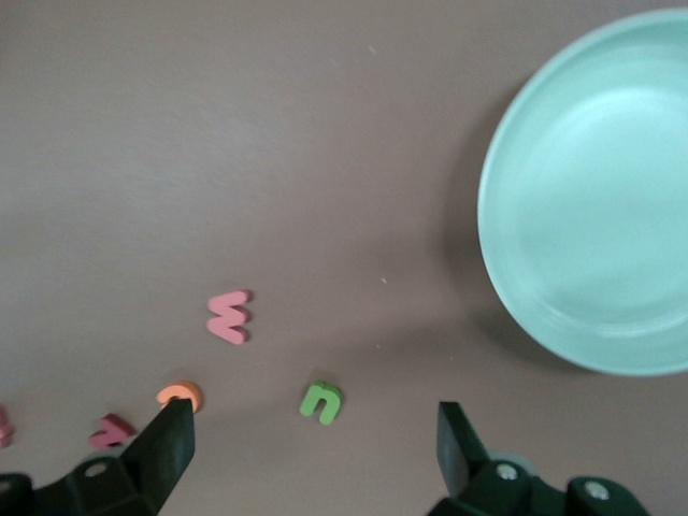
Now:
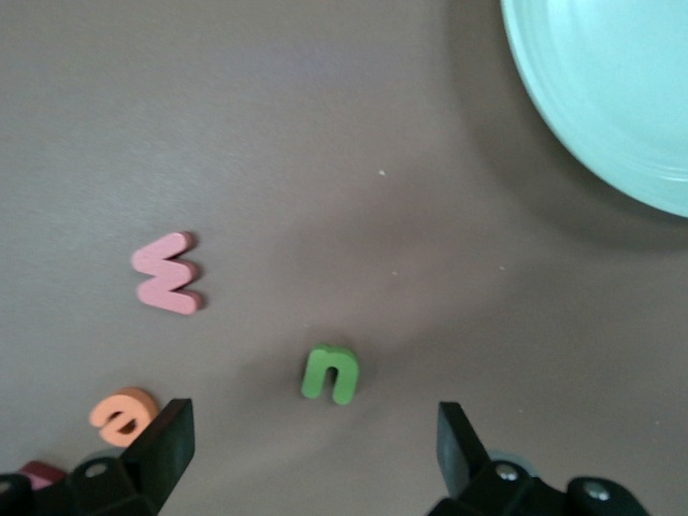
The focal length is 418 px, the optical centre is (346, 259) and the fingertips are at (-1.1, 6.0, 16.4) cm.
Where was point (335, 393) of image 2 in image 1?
[321, 416]
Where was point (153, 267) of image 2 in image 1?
[220, 309]
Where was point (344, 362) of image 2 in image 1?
[331, 397]
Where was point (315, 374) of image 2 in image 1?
[310, 401]
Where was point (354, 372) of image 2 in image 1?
[337, 405]
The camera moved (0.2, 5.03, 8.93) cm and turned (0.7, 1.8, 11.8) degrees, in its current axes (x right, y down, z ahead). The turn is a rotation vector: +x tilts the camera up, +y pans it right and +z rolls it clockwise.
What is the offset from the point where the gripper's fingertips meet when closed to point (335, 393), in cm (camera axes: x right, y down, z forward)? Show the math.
In image 1: (321, 416)
Lens distortion: small
Corrected for the turn = (321, 416) rotated by (-0.7, -1.8, -11.8) degrees = (341, 425)
Parallax in y = 425 − 393 = 32 px
Pixels from centre = 425 − 259 = 166 px
Depth = (focal length × move down − pixels from centre × move ahead) ÷ parallax = (418 × 5.03 − 166 × 8.93) ÷ 32 = (2102.54 − 1482.38) ÷ 32 = 620.16 ÷ 32 = 19.4 cm
Right of the camera = (x − centre x) × depth ÷ focal length = (335 − 346) × 19.4 ÷ 418 = -0.5 cm
Down from the camera = (y − centre y) × depth ÷ focal length = (393 − 259) × 19.4 ÷ 418 = 6.2 cm
From the fingertips = (right, down, depth) − fingertips = (-0.5, 6.2, 19.4) − (-1.1, 6.0, 16.4) = (0.6, 0.2, 3.0) cm
Between the fingers? no
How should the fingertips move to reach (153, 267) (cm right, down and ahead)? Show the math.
In image 1: (220, 309)
Lens distortion: small
Corrected for the turn = (220, 309) rotated by (-0.7, -1.8, -11.8) degrees = (219, 341)
Parallax in y = 341 − 267 = 74 px
Pixels from centre = 341 − 259 = 82 px
Depth = (focal length × move down − pixels from centre × move ahead) ÷ parallax = (418 × 5.03 − 82 × 8.93) ÷ 74 = (2102.54 − 732.26) ÷ 74 = 1370.28 ÷ 74 = 18.5 cm
Right of the camera = (x − centre x) × depth ÷ focal length = (153 − 346) × 18.5 ÷ 418 = -8.5 cm
Down from the camera = (y − centre y) × depth ÷ focal length = (267 − 259) × 18.5 ÷ 418 = 0.4 cm
From the fingertips = (right, down, depth) − fingertips = (-8.5, 0.4, 18.5) − (-1.1, 6.0, 16.4) = (-7.4, -5.6, 2.1) cm
Between the fingers? no
